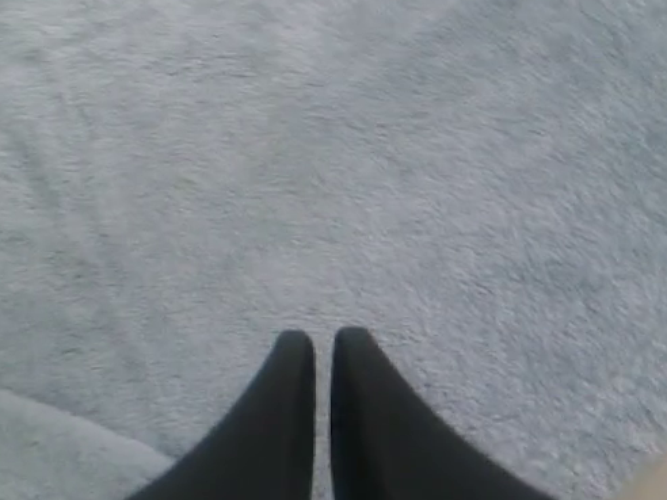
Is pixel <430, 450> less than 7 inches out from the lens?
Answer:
yes
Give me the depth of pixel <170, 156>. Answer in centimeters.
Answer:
25.7 centimeters
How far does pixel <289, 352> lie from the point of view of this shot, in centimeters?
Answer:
10.5 centimeters
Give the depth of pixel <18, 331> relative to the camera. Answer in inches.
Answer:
9.7 inches
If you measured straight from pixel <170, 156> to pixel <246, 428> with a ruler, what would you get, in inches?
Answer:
7.6 inches
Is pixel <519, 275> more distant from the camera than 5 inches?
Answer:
yes
